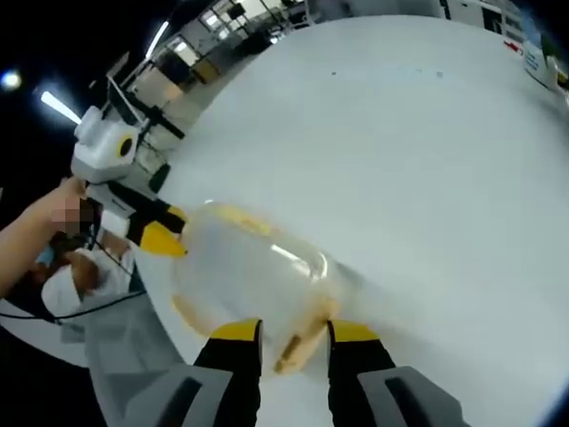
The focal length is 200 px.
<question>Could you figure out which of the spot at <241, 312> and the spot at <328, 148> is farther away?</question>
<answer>spot at <328, 148></answer>
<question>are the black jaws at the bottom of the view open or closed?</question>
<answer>open</answer>
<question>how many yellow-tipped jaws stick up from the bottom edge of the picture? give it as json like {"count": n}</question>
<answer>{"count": 2}</answer>
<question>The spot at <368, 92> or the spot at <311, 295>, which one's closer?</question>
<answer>spot at <311, 295></answer>
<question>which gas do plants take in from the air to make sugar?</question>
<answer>carbon dioxide</answer>
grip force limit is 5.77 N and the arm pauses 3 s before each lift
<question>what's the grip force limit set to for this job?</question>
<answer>5.77 N</answer>
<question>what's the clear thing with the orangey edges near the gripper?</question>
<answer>a clear plastic container</answer>
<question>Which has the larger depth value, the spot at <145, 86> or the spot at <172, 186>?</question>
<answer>spot at <145, 86></answer>
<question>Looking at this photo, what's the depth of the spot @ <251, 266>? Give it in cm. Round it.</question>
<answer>24</answer>
